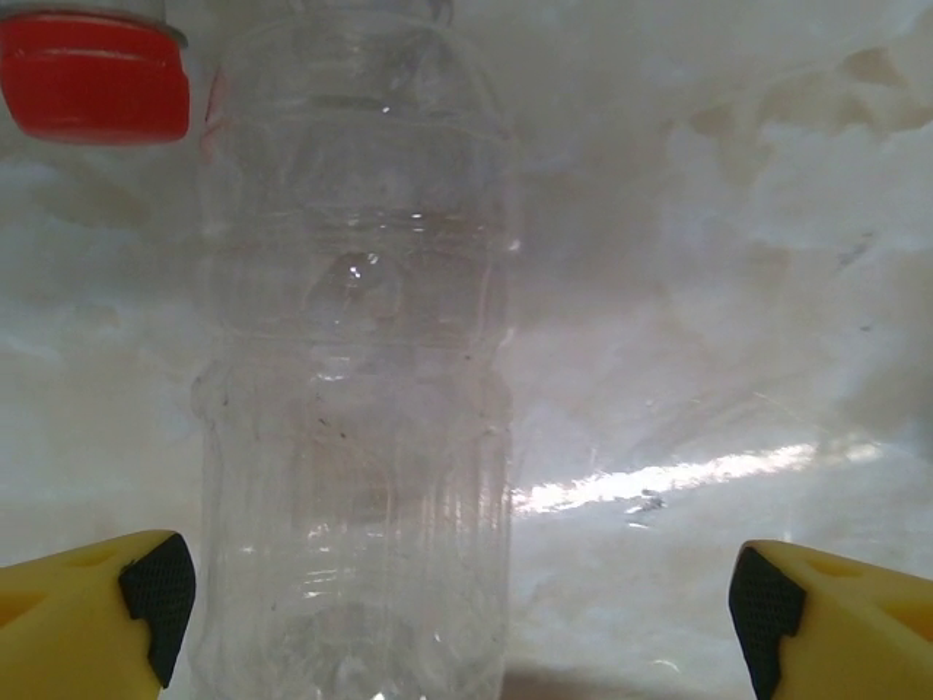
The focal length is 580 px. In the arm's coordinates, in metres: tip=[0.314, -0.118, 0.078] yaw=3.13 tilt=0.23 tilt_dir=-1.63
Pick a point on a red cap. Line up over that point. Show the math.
Red cap: pixel (95, 76)
Going straight down, the gripper lands at: (458, 426)
Offset right in the picture ≈ -0.063 m
Offset up in the picture ≈ 0.079 m
Picture right, in the arm's axes = (cos(yaw), sin(yaw)) = (cos(3.13), sin(3.13)) = (-1.000, 0.012)
Picture up, in the arm's axes = (-sin(yaw), cos(yaw)) = (-0.012, -1.000)
Move = offset right · picture right + offset up · picture up = -0.063 · (-1.000, 0.012) + 0.079 · (-0.012, -1.000) = (0.062, -0.080) m
New position = tip + move = (0.314, -0.118) + (0.062, -0.080) = (0.376, -0.198) m
Distance to move = √(0.062² + (-0.080)²) = 0.101 m
Lined up already (within 0.02 m)? 0.101 ≥ 0.02, so no
